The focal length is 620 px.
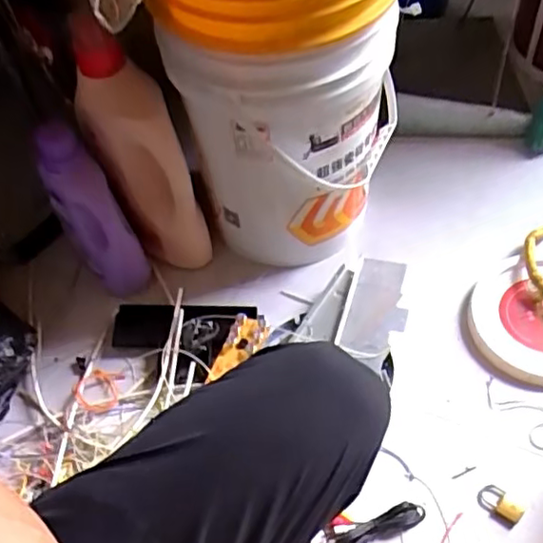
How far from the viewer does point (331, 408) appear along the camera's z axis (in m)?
0.455

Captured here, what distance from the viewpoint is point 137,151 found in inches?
35.14

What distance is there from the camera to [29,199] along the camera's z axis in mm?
1068

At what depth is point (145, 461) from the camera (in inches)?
17.06

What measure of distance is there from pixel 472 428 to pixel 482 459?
49 millimetres

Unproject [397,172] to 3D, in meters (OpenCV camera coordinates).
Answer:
(0.220, -0.161, 1.140)

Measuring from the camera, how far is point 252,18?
0.724 m

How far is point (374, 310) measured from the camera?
3.090 feet

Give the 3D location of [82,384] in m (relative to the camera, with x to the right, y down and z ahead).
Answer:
(-0.280, 0.172, 0.915)

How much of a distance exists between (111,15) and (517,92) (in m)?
0.754

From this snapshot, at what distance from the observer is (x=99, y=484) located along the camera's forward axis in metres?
0.422

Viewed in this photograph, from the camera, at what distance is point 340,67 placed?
2.559 ft

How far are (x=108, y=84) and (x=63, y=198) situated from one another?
16.6cm

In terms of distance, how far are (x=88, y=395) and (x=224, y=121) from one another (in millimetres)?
426

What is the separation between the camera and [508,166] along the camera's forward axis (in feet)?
3.853

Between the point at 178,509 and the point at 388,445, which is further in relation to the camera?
the point at 388,445

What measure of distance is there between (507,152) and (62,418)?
0.900 meters

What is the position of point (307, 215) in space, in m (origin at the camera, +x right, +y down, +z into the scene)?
(0.054, -0.075, 0.961)

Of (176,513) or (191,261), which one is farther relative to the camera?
(191,261)

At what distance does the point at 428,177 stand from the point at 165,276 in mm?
491

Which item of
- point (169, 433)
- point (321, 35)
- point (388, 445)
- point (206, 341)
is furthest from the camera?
point (206, 341)

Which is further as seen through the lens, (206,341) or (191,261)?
(191,261)

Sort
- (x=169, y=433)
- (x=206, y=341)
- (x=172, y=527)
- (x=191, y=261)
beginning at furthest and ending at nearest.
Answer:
(x=191, y=261) > (x=206, y=341) > (x=169, y=433) > (x=172, y=527)
